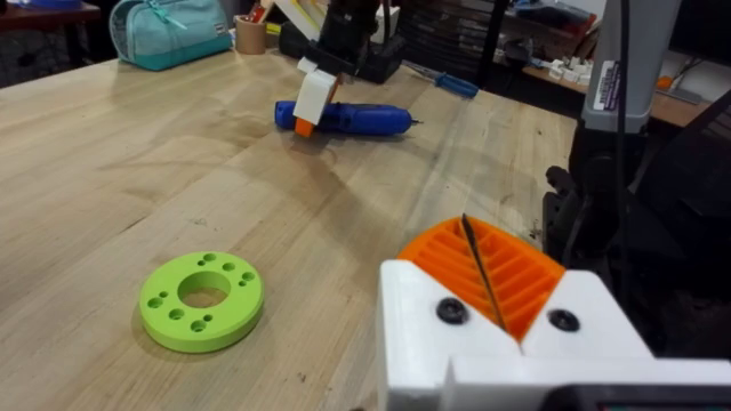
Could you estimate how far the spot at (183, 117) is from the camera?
around 57.6 cm
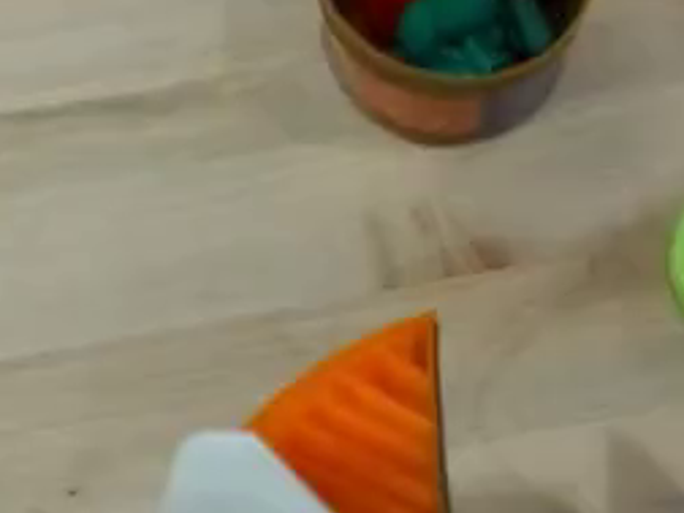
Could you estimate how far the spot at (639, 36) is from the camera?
around 58.6 cm
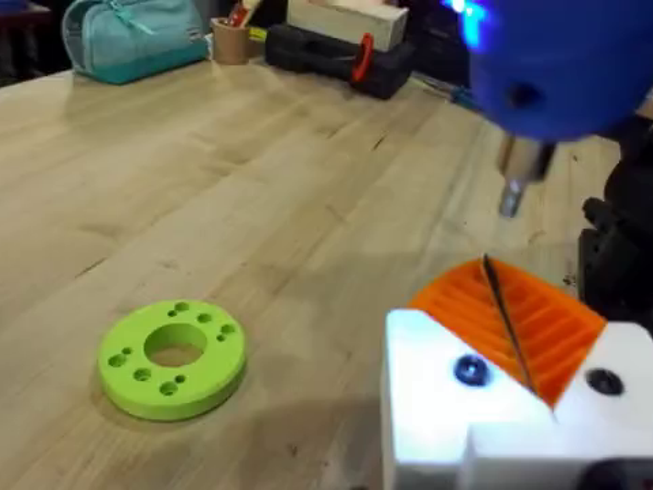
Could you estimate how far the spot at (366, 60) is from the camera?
around 80.7 cm
